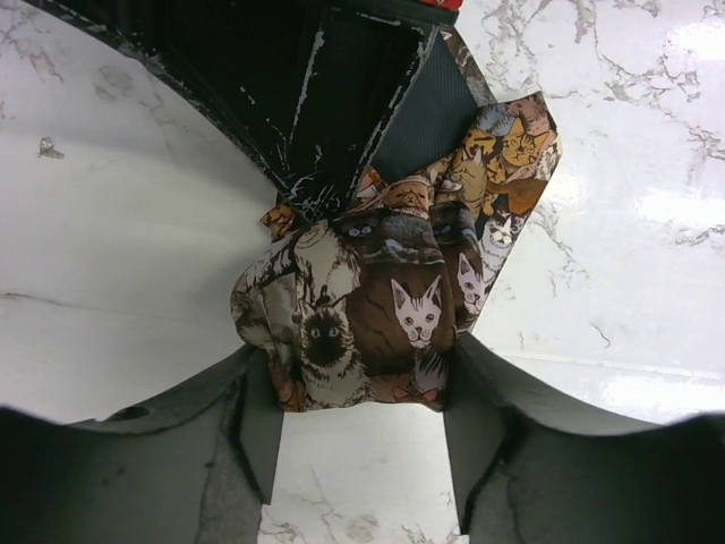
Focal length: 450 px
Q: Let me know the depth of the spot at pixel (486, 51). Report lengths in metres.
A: around 0.170 m
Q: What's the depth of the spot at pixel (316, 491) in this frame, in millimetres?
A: around 178 mm
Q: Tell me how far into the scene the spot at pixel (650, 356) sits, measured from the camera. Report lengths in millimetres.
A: around 191 mm
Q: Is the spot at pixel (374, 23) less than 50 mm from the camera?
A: no
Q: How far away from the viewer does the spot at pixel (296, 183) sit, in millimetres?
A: around 138 mm
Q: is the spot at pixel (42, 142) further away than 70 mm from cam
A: yes
